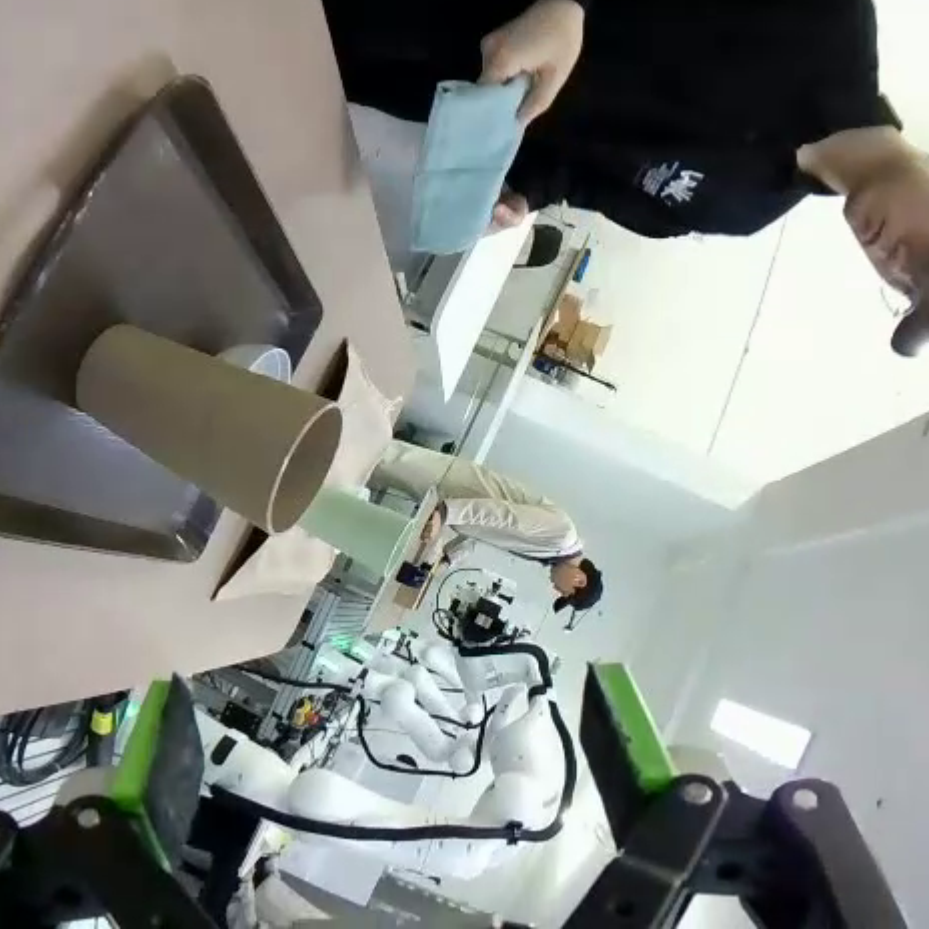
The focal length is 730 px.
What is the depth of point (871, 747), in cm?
206.2
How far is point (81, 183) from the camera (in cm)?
34.8
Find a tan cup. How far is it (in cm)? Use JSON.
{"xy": [253, 439], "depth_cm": 38.4}
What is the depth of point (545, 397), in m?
4.331
